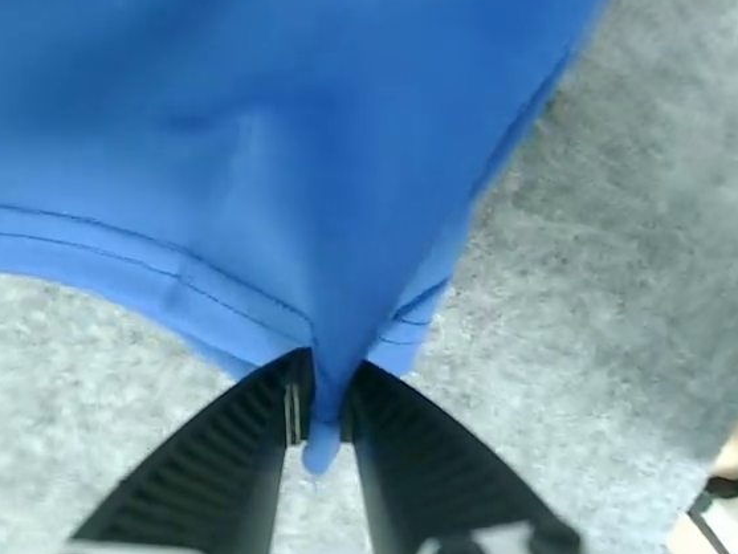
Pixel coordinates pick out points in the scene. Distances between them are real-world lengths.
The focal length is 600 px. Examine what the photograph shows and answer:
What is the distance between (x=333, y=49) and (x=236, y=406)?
0.085 metres

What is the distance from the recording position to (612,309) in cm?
19.2

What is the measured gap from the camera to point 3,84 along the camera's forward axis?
0.136 metres

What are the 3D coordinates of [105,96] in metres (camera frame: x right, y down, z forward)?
(-0.063, -0.043, 0.140)

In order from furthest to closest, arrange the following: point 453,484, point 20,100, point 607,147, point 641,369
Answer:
point 641,369, point 607,147, point 20,100, point 453,484

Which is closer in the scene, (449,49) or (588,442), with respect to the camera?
(449,49)

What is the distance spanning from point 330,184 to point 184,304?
5.2cm

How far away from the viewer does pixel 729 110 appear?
6.55 inches

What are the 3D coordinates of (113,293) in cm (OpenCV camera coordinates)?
(-6.9, 0.4, 16.0)

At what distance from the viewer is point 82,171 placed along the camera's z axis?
0.482 ft

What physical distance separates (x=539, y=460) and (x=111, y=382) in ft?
0.487

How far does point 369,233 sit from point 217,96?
0.050 m

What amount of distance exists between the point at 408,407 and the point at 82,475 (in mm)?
137

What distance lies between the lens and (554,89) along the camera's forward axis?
15.6cm

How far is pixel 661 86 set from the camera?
161 millimetres

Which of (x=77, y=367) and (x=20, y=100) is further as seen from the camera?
(x=77, y=367)

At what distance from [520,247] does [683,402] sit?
90mm

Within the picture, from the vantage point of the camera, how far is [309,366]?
12.7 cm

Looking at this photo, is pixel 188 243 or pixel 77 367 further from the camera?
pixel 77 367

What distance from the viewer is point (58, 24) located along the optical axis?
132 mm

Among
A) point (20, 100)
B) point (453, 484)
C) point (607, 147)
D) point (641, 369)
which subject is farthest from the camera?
point (641, 369)

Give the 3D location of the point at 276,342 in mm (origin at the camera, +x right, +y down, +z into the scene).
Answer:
(-26, 18, 168)

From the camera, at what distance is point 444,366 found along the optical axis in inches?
7.67
